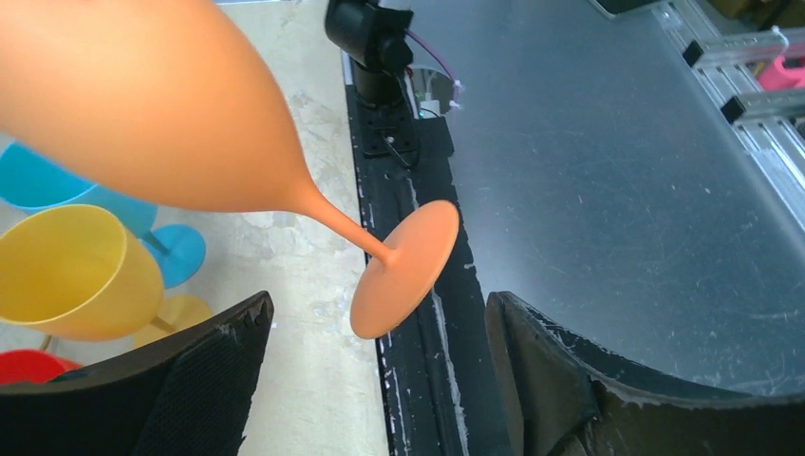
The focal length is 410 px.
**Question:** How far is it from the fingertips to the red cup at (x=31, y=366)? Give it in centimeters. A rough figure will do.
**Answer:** About 24 centimeters.

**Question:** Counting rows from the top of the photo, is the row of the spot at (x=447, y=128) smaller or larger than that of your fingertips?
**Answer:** Smaller.

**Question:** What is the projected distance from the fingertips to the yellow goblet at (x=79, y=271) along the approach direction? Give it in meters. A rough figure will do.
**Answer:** About 0.10 meters.

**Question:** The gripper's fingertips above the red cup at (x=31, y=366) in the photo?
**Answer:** Yes.

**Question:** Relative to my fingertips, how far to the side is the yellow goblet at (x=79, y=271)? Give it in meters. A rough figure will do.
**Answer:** Left 0.24 meters.

